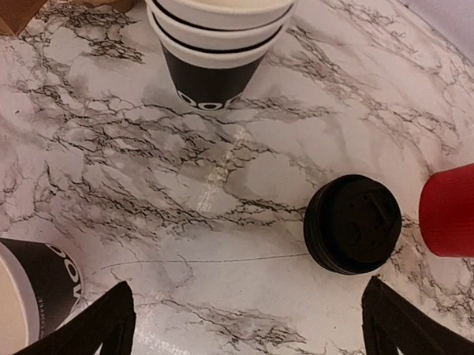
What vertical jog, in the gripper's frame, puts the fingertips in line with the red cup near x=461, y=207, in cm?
4.0 down
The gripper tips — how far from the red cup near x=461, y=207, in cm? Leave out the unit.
23.6
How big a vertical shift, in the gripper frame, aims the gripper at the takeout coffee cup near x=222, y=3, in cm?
10.4 up
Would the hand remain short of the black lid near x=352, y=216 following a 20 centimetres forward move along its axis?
No
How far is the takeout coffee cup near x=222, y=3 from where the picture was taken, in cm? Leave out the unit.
10.3
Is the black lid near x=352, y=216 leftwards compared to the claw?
No
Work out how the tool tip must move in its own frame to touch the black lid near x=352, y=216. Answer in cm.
8.7 right, 4.3 down, 10.7 forward
